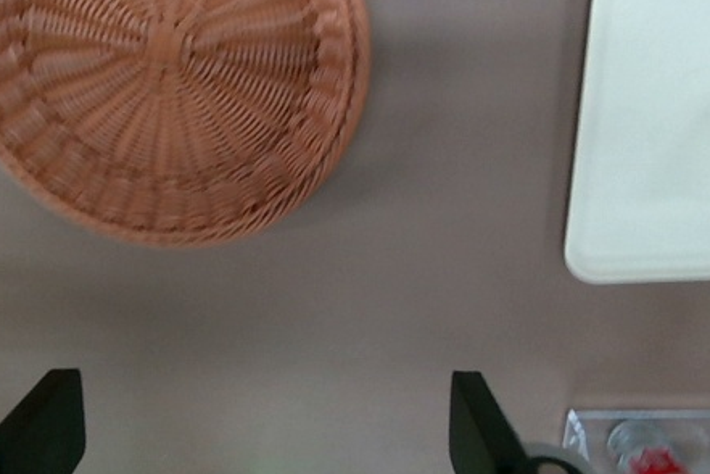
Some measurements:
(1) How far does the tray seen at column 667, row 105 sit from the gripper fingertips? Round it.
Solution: 17 inches
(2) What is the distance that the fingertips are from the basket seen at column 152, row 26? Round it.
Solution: 14 inches
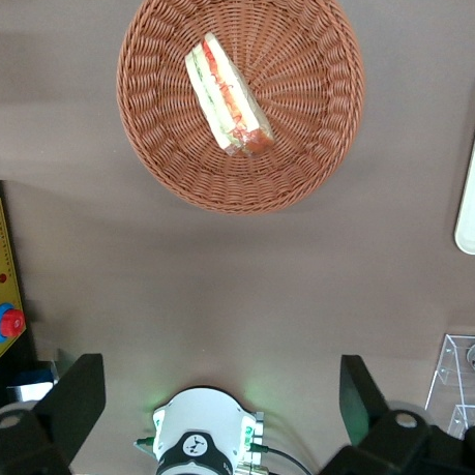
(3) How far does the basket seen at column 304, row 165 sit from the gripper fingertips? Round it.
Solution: 16 inches
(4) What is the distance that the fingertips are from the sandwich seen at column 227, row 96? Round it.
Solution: 13 inches
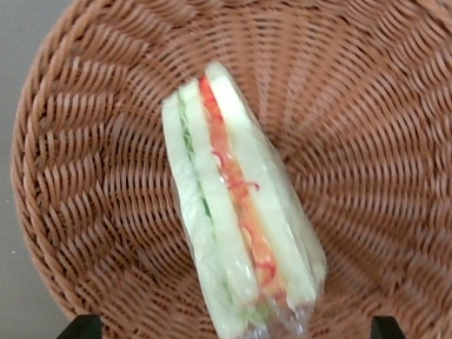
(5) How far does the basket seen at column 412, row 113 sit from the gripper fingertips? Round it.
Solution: 7 inches
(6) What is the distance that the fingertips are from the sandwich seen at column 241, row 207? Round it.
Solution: 3 inches
